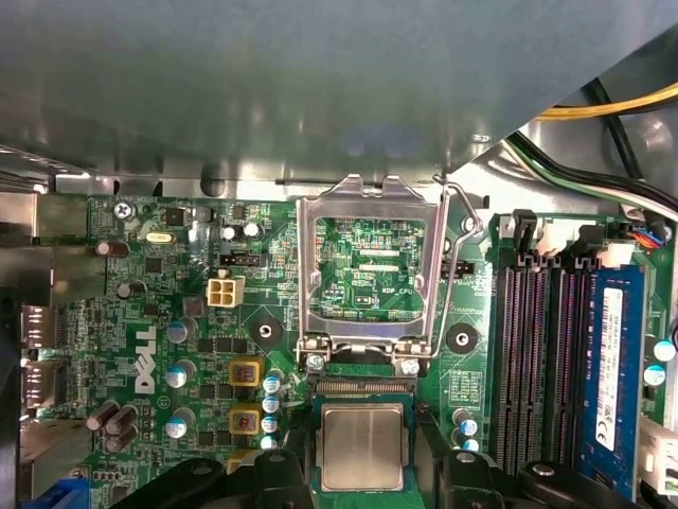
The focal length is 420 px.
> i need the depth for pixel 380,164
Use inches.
5.0 inches
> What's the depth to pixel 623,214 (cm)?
16.1 centimeters
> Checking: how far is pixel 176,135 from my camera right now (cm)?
10.0 centimeters
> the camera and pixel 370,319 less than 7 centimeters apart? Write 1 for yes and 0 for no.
0
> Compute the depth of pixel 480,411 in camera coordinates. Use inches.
6.4 inches
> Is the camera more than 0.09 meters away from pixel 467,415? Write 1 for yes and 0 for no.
1
